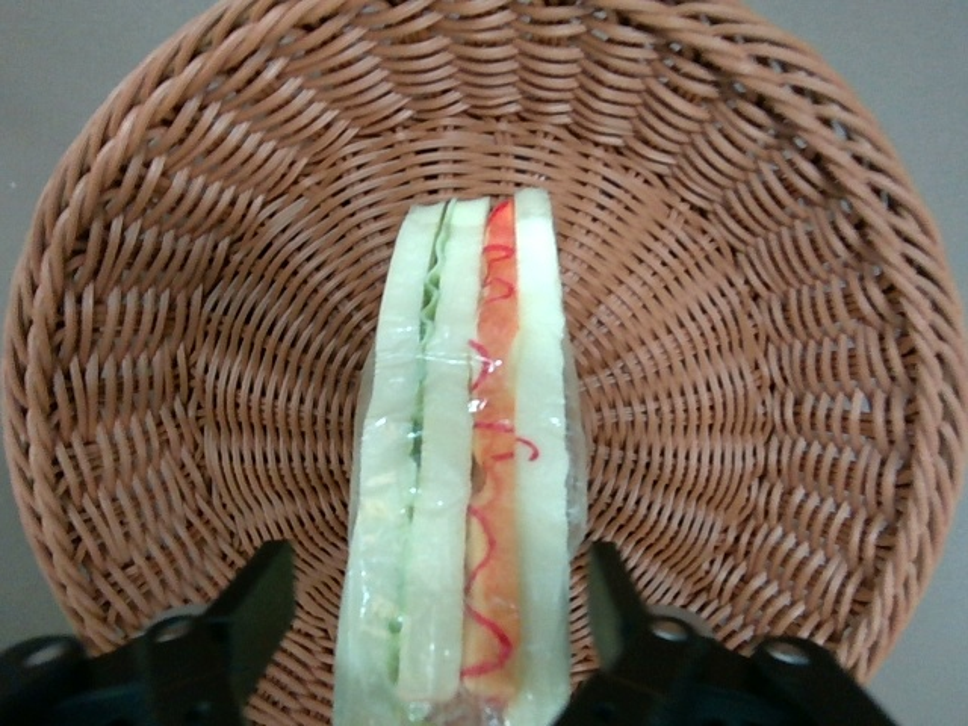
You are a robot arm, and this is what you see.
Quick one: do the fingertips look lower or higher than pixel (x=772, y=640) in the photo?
The fingertips are higher in the photo.

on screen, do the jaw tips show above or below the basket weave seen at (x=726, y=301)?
The jaw tips appear below the basket weave seen at (x=726, y=301) in the picture.

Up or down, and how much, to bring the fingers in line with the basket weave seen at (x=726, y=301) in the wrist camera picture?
You need 6.9cm up.

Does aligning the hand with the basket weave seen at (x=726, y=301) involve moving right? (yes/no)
Yes.

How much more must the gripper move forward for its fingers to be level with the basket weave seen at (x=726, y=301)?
Close to 5.6cm.

